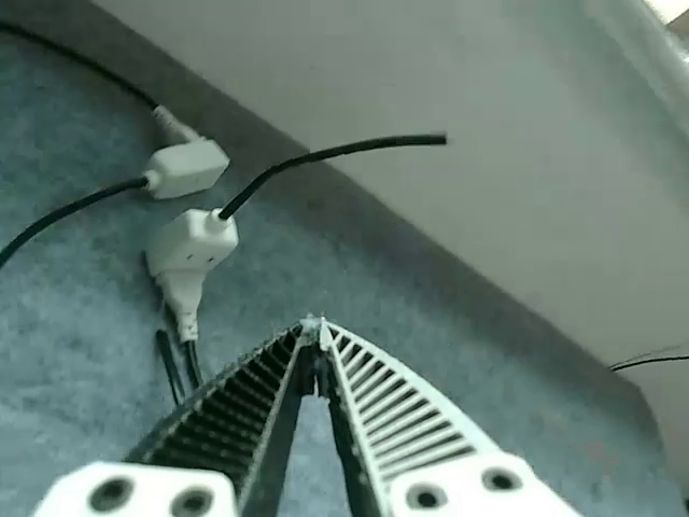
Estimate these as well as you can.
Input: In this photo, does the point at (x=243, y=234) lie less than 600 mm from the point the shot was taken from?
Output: Yes
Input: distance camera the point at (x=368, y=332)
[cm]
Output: 38.7 cm
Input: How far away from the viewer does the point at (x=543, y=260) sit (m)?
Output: 0.554 m
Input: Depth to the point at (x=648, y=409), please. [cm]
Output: 72.5 cm
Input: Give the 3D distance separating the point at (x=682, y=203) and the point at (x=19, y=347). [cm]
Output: 57.0 cm
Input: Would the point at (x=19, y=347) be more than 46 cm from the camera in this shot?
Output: No
